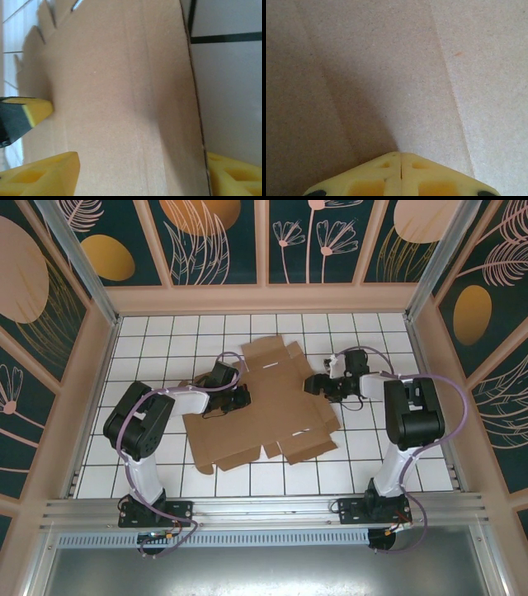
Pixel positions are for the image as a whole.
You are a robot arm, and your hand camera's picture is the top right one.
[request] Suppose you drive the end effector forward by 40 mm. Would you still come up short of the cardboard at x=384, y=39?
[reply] no
